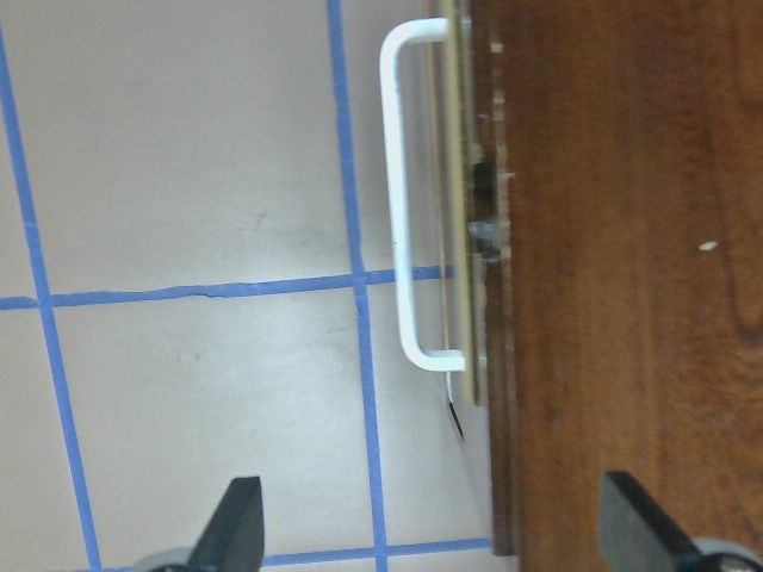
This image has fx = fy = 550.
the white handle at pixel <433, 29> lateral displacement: right 0.9cm
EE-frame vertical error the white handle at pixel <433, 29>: up 16.4cm
